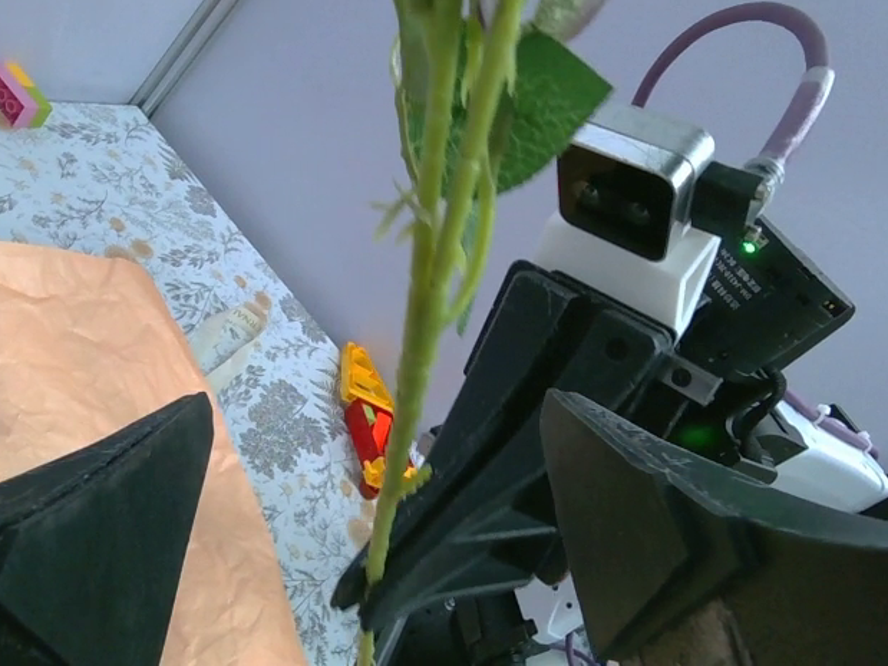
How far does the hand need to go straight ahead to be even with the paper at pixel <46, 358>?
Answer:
21.5 centimeters
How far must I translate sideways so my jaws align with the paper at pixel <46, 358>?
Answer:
Left 27.0 centimeters
